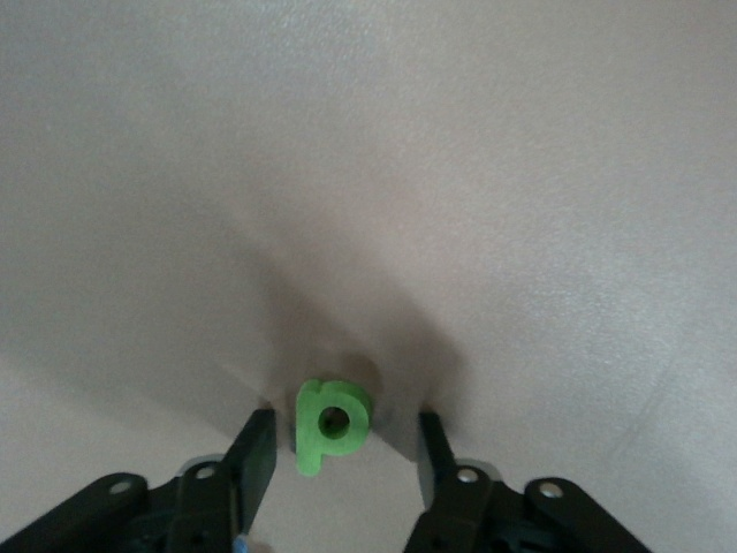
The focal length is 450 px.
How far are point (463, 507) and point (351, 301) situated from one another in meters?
0.07

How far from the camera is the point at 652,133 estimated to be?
12.8 cm

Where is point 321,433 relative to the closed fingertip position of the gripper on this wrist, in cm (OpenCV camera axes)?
(-0.6, -1.2, -1.7)

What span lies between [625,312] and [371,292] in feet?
0.27

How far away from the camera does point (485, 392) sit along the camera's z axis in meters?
0.15

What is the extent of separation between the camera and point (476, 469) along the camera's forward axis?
11.6 cm

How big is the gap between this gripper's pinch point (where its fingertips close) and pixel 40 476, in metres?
0.11

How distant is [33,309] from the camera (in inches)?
5.88

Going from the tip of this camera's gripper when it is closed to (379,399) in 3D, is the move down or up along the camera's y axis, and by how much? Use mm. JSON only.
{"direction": "up", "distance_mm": 22}

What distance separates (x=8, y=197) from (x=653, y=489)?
237 millimetres

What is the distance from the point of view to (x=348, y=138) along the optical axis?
0.13 metres

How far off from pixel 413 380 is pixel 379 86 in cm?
9.3

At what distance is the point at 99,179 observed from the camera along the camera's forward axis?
138 millimetres

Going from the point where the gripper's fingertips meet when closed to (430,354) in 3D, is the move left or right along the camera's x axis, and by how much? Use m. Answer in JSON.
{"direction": "right", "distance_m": 0.029}

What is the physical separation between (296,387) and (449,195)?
81 millimetres

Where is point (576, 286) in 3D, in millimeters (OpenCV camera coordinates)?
(64, 2, 140)

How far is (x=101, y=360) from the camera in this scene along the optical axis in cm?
15.3

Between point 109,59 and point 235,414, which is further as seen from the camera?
point 235,414

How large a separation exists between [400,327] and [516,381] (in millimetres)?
43

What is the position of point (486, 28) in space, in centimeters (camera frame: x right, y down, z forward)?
(3.2, -7.1, 12.4)

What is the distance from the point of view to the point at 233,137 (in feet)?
0.44

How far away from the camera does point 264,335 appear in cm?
14.8

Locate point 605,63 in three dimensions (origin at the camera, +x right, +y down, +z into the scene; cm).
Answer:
(6.6, -6.1, 12.5)

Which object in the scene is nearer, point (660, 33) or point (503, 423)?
point (660, 33)
